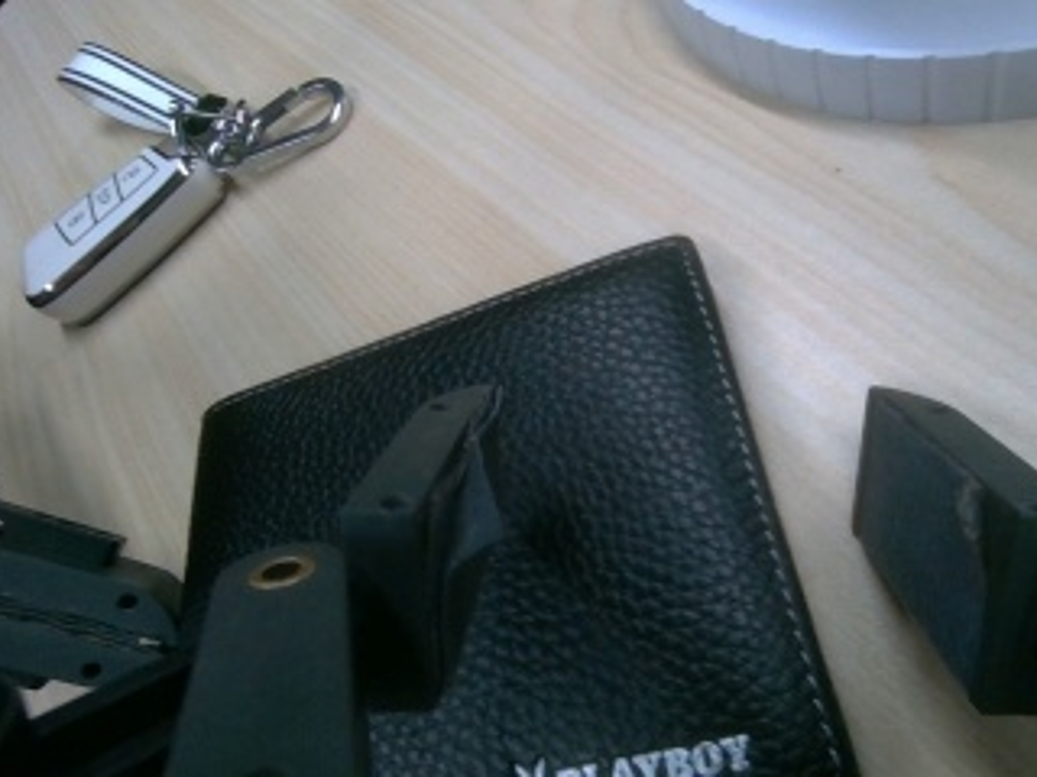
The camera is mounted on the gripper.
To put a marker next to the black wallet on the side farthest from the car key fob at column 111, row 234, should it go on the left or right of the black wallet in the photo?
Right

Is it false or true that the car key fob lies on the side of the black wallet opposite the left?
False

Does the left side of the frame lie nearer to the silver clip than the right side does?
Yes

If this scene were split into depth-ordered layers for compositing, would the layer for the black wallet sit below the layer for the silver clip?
No

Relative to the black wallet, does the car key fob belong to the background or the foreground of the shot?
The background

